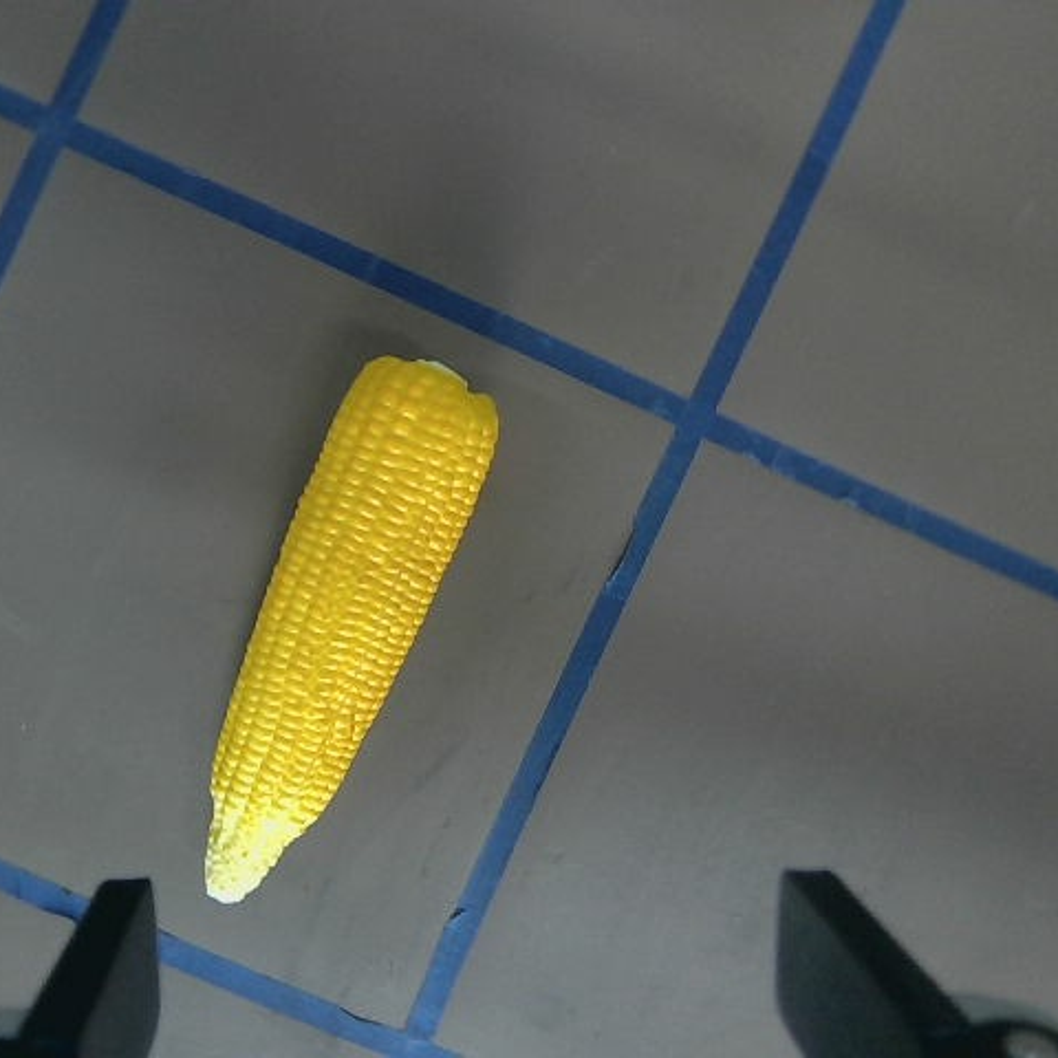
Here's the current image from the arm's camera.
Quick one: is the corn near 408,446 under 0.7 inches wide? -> No.
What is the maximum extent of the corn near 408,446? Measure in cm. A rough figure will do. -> 18 centimeters.
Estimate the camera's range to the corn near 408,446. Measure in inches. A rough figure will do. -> 12 inches.
